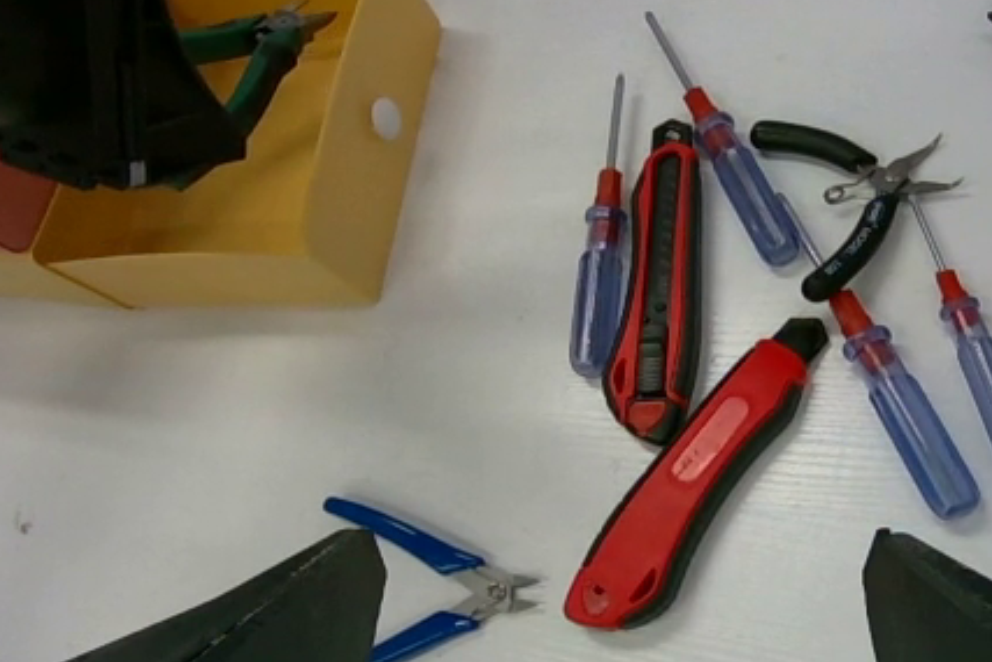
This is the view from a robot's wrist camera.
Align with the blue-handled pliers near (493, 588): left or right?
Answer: I'd say left.
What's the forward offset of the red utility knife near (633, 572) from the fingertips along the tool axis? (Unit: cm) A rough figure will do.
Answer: 11 cm more.
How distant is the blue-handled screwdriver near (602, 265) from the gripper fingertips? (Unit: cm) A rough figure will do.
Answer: The blue-handled screwdriver near (602, 265) is 29 cm away.
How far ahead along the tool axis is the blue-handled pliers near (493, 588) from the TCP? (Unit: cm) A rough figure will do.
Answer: Approx. 13 cm.
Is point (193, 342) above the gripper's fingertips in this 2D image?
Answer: Yes.
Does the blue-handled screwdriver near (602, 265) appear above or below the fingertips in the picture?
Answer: In the picture, the blue-handled screwdriver near (602, 265) is above the fingertips.
